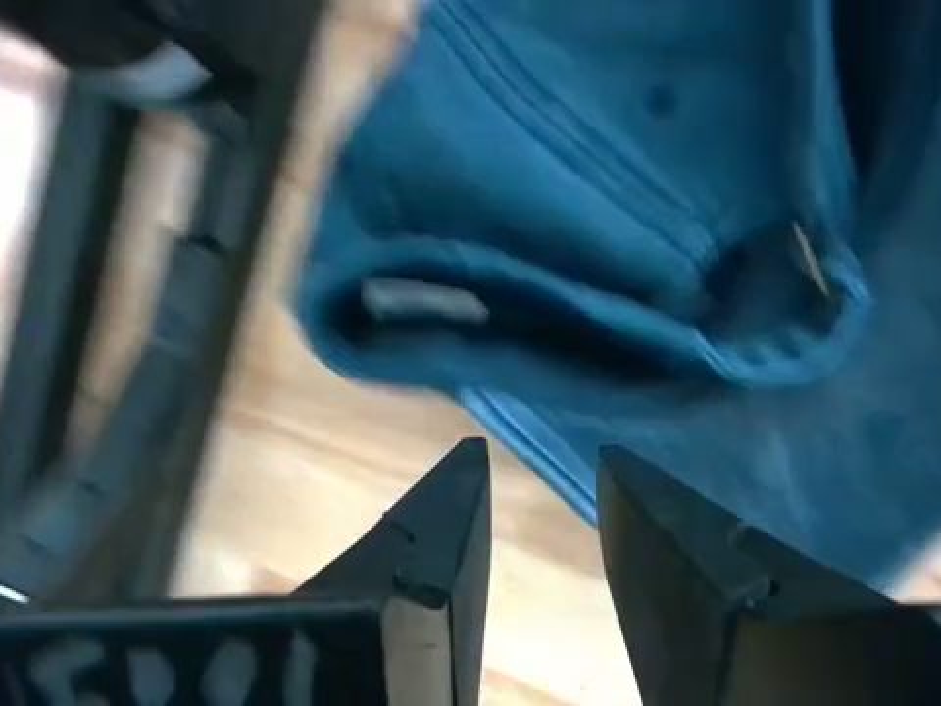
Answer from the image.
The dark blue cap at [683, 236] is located 102 millimetres from the end effector's fingertips.
